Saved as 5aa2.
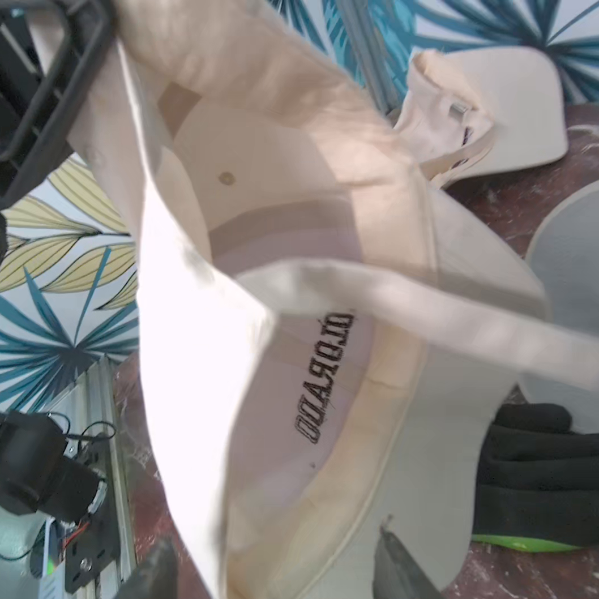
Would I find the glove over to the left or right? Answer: right
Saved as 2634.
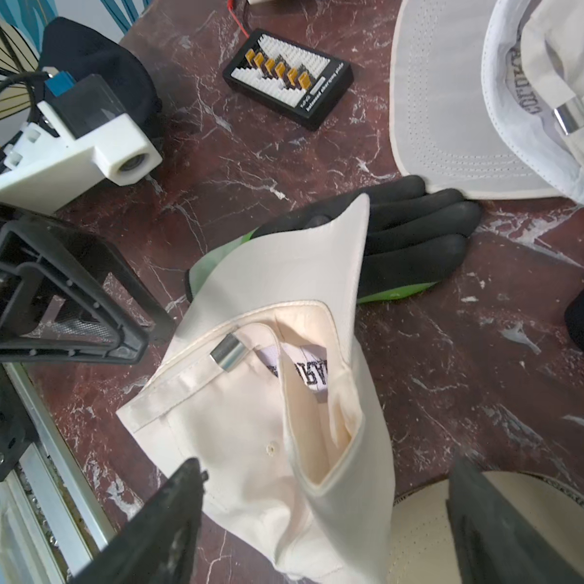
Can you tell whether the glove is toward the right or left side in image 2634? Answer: right
